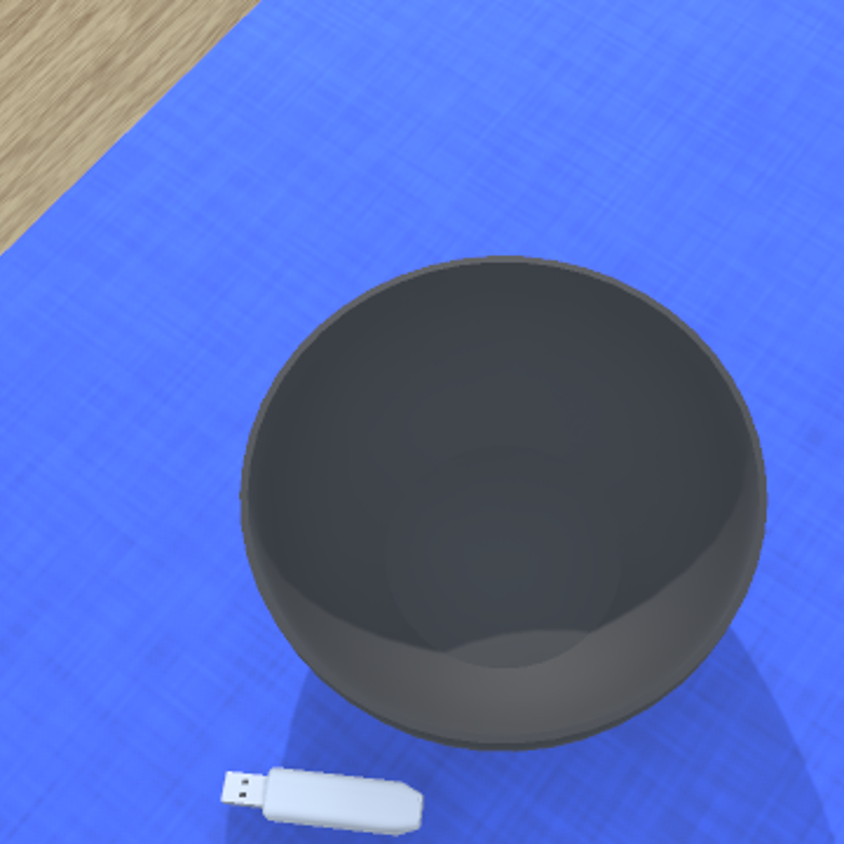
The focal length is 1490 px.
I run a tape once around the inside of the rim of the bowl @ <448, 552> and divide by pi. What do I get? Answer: ~133 mm
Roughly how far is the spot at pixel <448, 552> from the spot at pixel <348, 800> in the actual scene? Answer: ~78 mm
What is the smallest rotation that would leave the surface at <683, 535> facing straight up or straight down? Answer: ~46°
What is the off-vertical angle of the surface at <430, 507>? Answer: ~90°
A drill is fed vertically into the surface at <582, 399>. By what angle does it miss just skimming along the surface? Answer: ~45°
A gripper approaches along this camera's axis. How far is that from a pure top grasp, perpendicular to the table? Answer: ~25°
